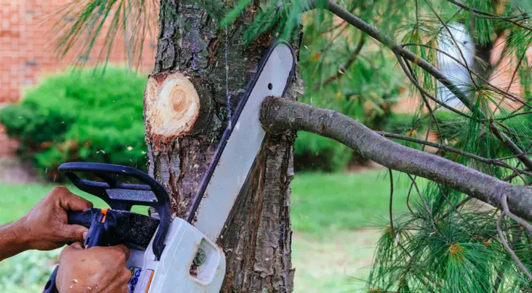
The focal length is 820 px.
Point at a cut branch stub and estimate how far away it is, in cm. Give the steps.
Pixel: (170, 105)
Opposite edges: (169, 137), (172, 72)
Size in the image = sqrt((172 - 169)^2 + (137 - 72)^2) = 65 px
Real size ≈ 9.5 cm
Depth = focal length * real size / size in the image = 820 * 9.5 / 65 = 119.8 cm
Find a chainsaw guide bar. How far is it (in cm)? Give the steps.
Pixel: (241, 143)
Opposite edges: (201, 230), (286, 42)
Size in the image = sqrt((286 - 201)^2 + (230 - 42)^2) = 206 px
Real size ≈ 29.8 cm
Depth = focal length * real size / size in the image = 820 * 29.8 / 206 = 118.6 cm
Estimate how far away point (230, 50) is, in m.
1.218
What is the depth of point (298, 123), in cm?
117.3
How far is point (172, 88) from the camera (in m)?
1.198
